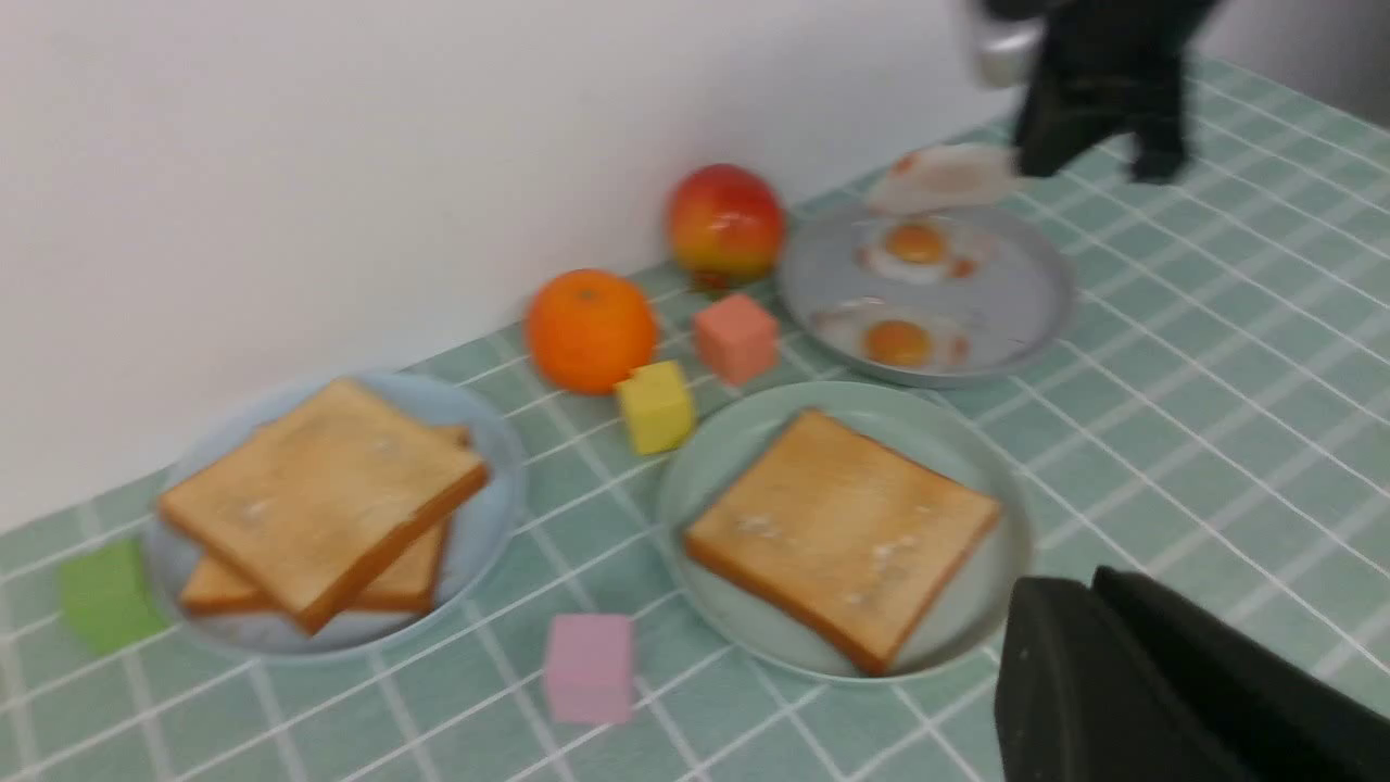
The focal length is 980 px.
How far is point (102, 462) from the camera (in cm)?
51.9
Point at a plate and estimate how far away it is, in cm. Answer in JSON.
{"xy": [905, 421], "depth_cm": 56.7}
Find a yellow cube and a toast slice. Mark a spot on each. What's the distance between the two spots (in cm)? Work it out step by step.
Yellow cube: at (654, 398), depth ≈ 53.0 cm
Toast slice: at (842, 530), depth ≈ 47.9 cm
Gap across the image ≈ 11.5 cm
Depth gap = 53.0 − 47.9 = 5.1 cm
Total distance = √(gap across the image² + depth gap²) = √(11.5² + 5.1²) = 12.6 cm
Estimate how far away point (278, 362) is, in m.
0.545
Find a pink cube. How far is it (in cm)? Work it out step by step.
Position in the image: (591, 637)
Opposite edges: (588, 614), (588, 723)
Size in pixels = 723 − 614 = 109 px
Actual size ≈ 4.8 cm
Distance from the camera = focal length × actual size ÷ size in pixels = 980 × 4.8 ÷ 109 = 43.2 cm
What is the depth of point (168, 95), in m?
0.432
